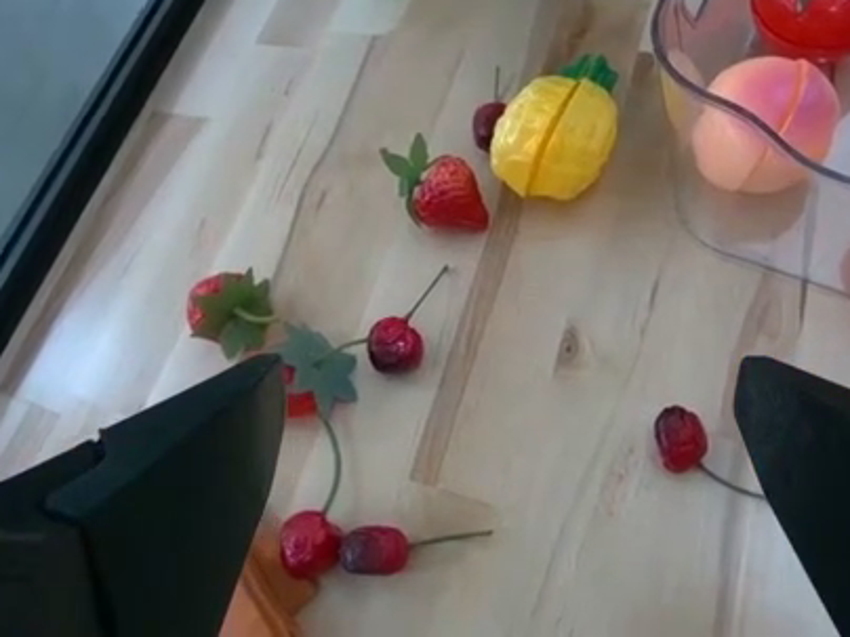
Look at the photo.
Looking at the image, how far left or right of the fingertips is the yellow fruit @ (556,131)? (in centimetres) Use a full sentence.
In the left-right direction, the yellow fruit @ (556,131) is displaced from the claw by 3.1cm to the right.
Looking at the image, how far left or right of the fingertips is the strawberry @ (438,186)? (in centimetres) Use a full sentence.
In the left-right direction, the strawberry @ (438,186) is displaced from the claw by 1.7cm to the left.
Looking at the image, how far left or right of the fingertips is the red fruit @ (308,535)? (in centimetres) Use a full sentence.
In the left-right direction, the red fruit @ (308,535) is displaced from the claw by 6.4cm to the left.
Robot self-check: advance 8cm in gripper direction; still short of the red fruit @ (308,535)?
yes
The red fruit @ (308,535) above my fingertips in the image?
No.
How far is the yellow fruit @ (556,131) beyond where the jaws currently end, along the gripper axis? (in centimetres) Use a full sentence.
Only counting the approach direction, the yellow fruit @ (556,131) is forward of the fingertip plane by 17.9cm.
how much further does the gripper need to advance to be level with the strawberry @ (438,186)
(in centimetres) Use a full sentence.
Along the gripper's pointing direction, the strawberry @ (438,186) lies ahead of the fingertips by 19.1cm.
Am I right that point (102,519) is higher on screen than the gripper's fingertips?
No.
